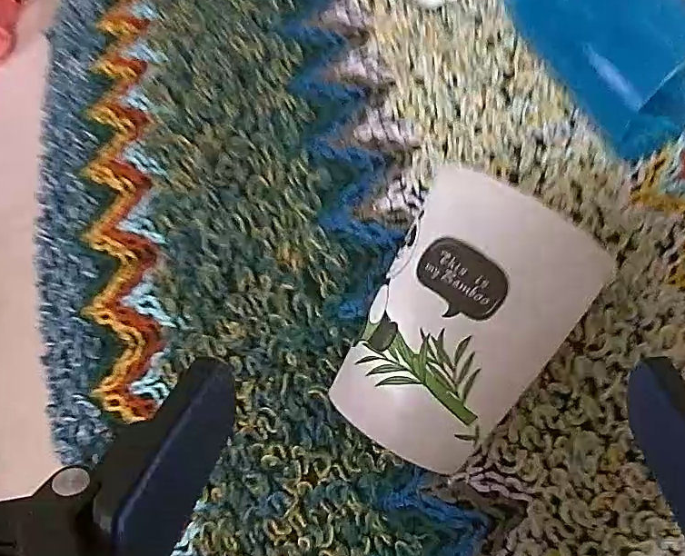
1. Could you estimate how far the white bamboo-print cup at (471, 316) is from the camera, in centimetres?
15.1 centimeters.
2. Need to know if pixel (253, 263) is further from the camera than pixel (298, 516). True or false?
True.
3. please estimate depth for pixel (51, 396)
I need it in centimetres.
24.3 centimeters.
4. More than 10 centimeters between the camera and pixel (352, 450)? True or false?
True.
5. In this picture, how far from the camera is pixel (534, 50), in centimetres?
21.7 centimeters.
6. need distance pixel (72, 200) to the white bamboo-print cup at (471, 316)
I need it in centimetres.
22.8 centimeters.
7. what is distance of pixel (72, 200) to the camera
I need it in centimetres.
27.8 centimeters.
